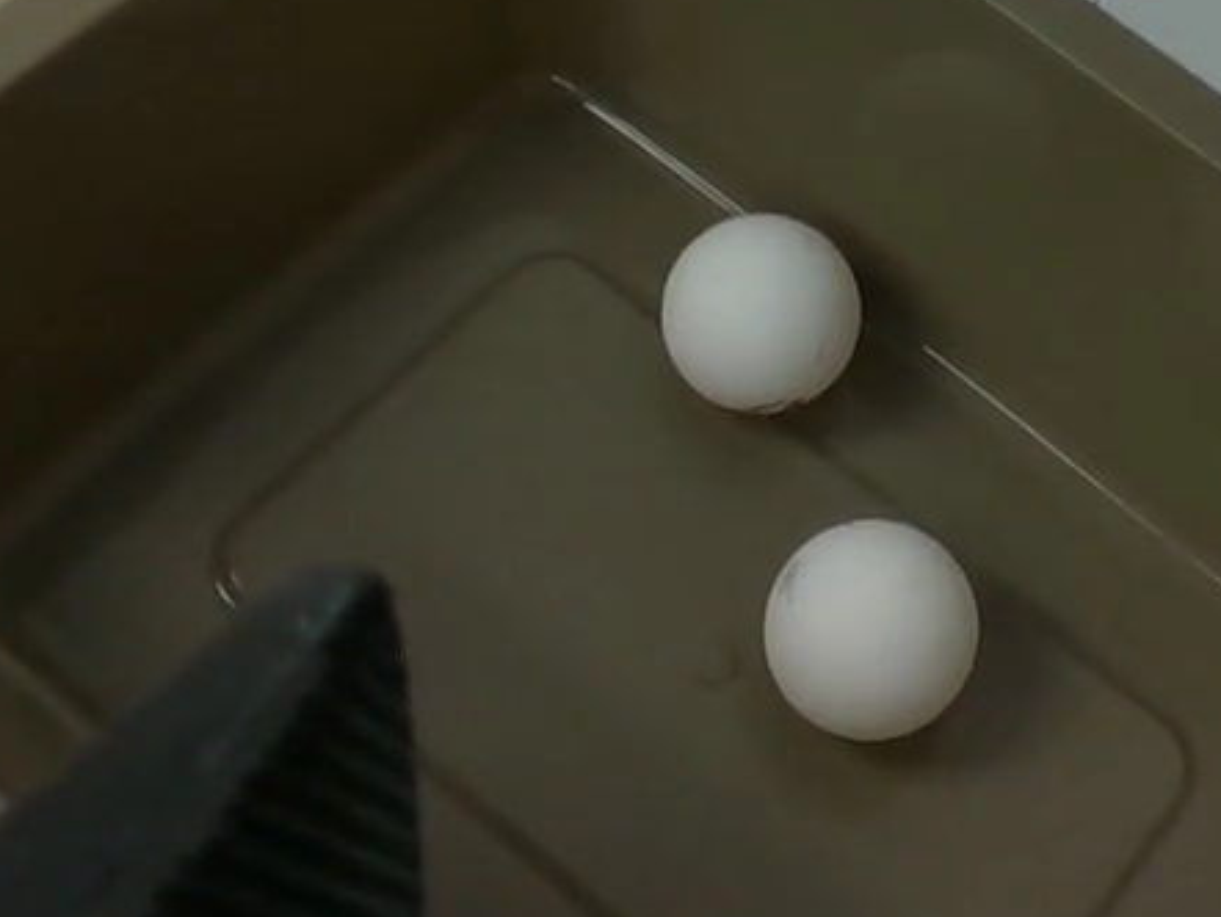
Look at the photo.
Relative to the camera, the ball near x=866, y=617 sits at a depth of 46 centimetres.
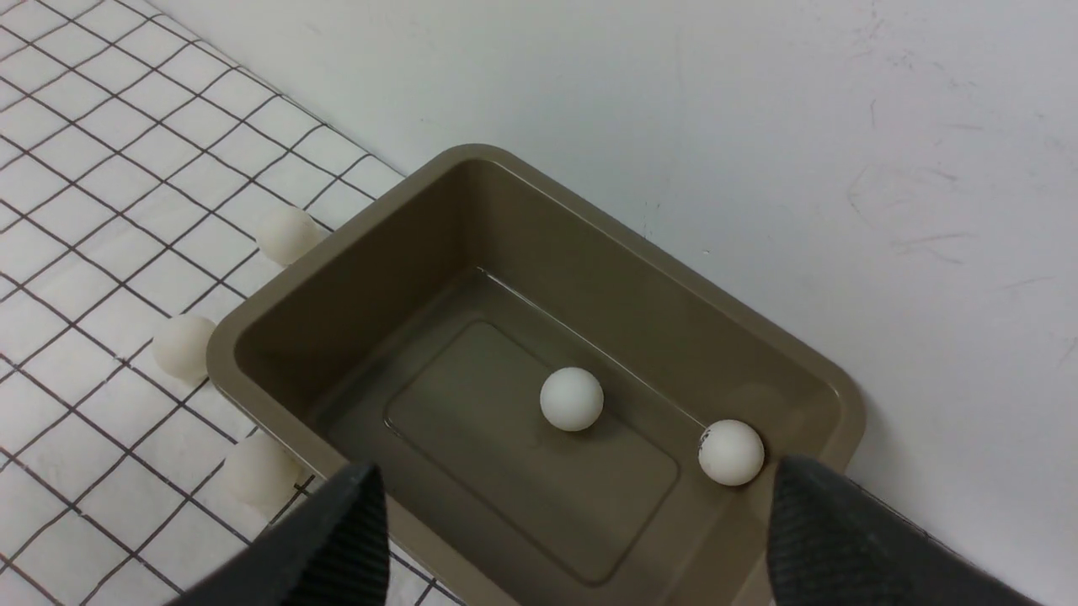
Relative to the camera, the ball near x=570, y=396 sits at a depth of 47 centimetres.
